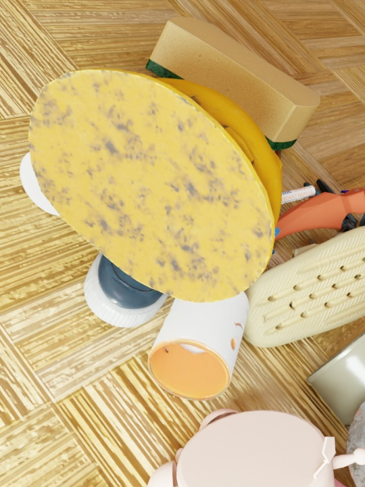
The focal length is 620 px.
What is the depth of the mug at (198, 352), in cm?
63.4
